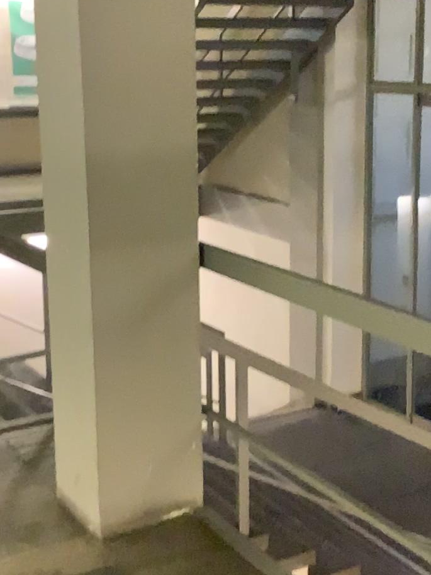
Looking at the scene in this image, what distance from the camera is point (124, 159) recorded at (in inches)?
117

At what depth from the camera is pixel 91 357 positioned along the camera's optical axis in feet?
10.2

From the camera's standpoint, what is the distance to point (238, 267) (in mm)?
3004

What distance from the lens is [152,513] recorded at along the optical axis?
10.7 feet

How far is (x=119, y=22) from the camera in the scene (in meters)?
2.90

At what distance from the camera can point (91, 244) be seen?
3051mm

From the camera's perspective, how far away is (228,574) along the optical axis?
2.93 metres

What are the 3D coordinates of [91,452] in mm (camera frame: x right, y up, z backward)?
(-385, -510, -3164)

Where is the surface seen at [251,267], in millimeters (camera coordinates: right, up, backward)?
(109, 58, -2979)

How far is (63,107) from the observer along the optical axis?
303cm

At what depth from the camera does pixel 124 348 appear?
3.11 meters

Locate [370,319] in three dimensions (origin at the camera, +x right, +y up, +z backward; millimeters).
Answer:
(378, -79, -2452)
